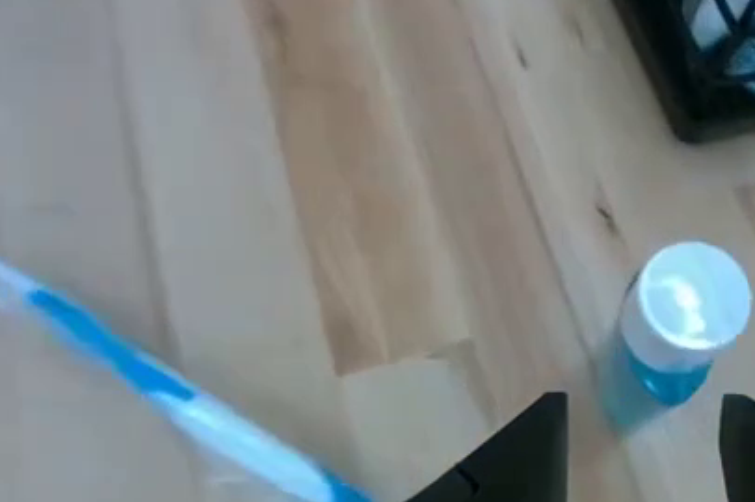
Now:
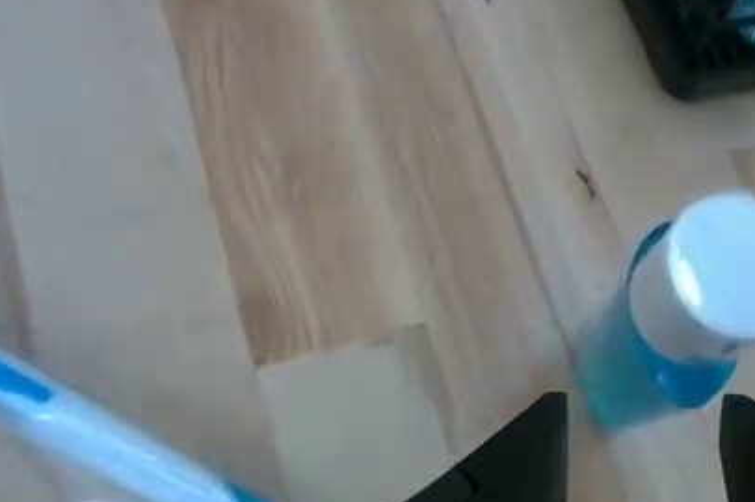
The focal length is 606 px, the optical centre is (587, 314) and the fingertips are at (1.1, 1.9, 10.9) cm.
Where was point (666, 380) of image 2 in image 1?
[655, 385]
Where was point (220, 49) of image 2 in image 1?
[313, 120]
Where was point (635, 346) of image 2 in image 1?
[627, 357]
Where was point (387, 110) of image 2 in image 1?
[441, 166]
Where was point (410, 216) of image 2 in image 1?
[459, 253]
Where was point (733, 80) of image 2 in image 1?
[736, 126]
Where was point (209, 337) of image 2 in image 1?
[303, 353]
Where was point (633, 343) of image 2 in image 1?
[626, 354]
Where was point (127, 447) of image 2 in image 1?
[246, 436]
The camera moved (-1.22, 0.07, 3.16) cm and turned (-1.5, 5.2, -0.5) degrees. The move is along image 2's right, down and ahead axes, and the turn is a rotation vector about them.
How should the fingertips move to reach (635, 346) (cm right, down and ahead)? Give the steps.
Match in image 1: (627, 357)
Lens distortion: small
Corrected for the turn = (627, 357) rotated by (1.5, -5.2, 0.5) degrees = (572, 341)
Parallax in x = 572 − 635 = -63 px
Pixels from centre = 572 − 587 = -15 px
Depth = (focal length × move right − pixels from centre × move ahead) ÷ parallax = (606 × (-1.22) − (-15) × 3.16) ÷ (-63) = (-739.32 − (-47.4)) ÷ (-63) = -691.92 ÷ (-63) = 11.0 cm
Right of the camera = (x − centre x) × depth ÷ focal length = (635 − 587) × 11.0 ÷ 606 = 0.9 cm
Down from the camera = (y − centre y) × depth ÷ focal length = (346 − 314) × 11.0 ÷ 606 = 0.6 cm
From the fingertips = (right, down, depth) − fingertips = (0.9, 0.6, 11.0) − (1.1, 1.9, 10.9) = (-0.2, -1.3, 0.1) cm
If I closed now, would that point be between the fingertips? maybe
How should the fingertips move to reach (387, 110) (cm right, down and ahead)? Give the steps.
Match in image 1: (441, 166)
Lens distortion: small
Corrected for the turn = (441, 166) rotated by (1.5, -5.2, 0.5) degrees = (382, 143)
Parallax in y = 143 − 110 = 33 px
Pixels from centre = 143 − 314 = -171 px
Depth = (focal length × move down − pixels from centre × move ahead) ÷ parallax = (606 × 0.07 − (-171) × 3.16) ÷ 33 = (42.42 − (-540.36)) ÷ 33 = 582.78 ÷ 33 = 17.7 cm
Right of the camera = (x − centre x) × depth ÷ focal length = (387 − 587) × 17.7 ÷ 606 = -5.8 cm
Down from the camera = (y − centre y) × depth ÷ focal length = (110 − 314) × 17.7 ÷ 606 = -6.0 cm
From the fingertips = (right, down, depth) − fingertips = (-5.8, -6.0, 17.7) − (1.1, 1.9, 10.9) = (-6.9, -7.9, 6.8) cm
If I closed now, would that point be between the fingertips? no
